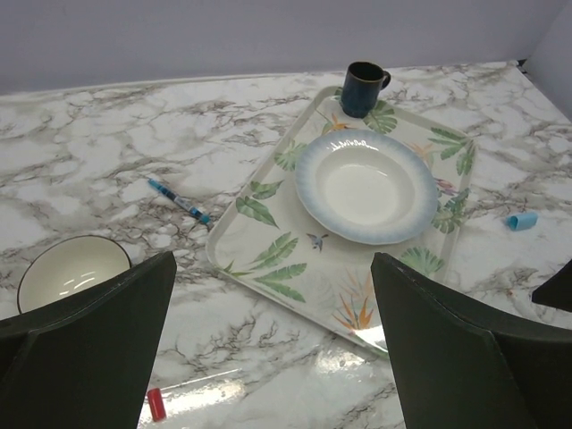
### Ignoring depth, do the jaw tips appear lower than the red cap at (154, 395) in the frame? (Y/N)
N

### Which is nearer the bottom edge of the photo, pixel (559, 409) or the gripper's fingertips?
pixel (559, 409)

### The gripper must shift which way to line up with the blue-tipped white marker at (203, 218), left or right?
left

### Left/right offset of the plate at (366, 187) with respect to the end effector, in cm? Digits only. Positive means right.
+12.6

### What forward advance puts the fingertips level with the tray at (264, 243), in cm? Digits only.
20.2

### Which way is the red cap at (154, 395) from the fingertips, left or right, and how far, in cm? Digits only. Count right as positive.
-13.7

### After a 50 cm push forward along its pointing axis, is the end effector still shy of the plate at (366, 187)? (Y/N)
N

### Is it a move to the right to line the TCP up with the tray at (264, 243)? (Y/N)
N

